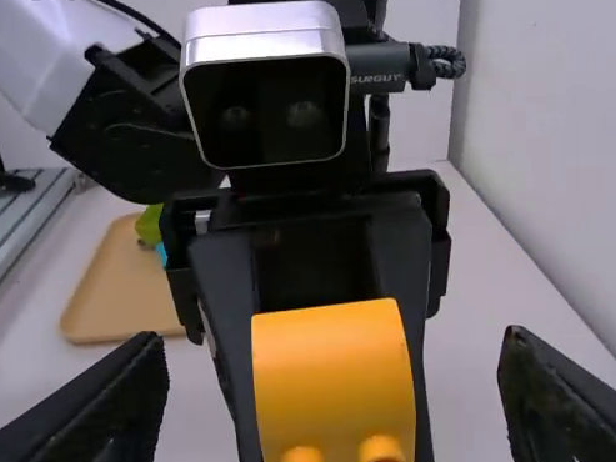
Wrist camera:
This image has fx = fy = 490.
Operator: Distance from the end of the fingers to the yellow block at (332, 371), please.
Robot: 0.3 centimetres
